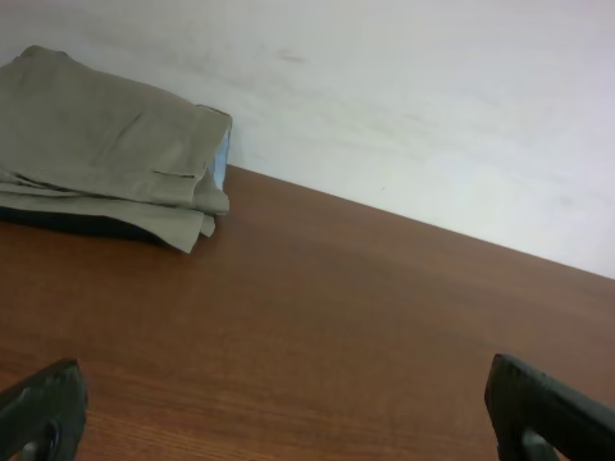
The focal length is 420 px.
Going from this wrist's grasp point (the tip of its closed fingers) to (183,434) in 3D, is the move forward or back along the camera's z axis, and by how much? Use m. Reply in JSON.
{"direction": "forward", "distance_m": 0.160}

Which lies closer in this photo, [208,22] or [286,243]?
[286,243]

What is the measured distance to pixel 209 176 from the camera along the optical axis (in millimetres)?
473

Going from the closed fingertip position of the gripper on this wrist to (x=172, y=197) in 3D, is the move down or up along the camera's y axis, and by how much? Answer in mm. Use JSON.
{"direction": "up", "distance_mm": 68}

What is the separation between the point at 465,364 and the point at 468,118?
340 mm

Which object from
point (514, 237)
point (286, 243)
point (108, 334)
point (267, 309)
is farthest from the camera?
point (514, 237)

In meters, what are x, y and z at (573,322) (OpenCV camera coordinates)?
(0.332, 0.115, 0.530)

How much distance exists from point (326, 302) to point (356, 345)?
0.055 metres

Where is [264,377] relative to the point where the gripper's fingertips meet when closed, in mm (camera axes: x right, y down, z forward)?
(-28, 77, 218)

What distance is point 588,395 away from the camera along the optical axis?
1.362 feet

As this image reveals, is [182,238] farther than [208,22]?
No

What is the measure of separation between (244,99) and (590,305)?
55.7cm

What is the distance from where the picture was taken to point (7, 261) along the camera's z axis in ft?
1.076

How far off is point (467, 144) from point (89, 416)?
1.814 ft

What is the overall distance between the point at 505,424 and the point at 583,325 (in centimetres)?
53.8

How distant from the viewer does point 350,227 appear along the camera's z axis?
56.8cm

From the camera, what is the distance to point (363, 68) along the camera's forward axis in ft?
1.810

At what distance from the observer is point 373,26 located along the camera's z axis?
52.7 centimetres

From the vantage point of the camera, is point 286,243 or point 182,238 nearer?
point 182,238

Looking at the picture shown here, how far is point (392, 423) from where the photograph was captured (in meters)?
0.313

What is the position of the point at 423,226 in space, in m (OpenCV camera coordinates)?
(0.176, -0.007, 0.644)

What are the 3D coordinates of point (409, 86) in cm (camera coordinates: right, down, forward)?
(13.5, -19.2, 56.0)

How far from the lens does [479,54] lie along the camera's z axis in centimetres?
53.7

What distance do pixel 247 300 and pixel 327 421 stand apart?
13.1 cm

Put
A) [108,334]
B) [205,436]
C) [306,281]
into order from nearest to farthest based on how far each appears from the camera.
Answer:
[205,436]
[108,334]
[306,281]

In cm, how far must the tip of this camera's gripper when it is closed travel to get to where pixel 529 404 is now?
5.0

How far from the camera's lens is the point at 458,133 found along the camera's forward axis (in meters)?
0.589
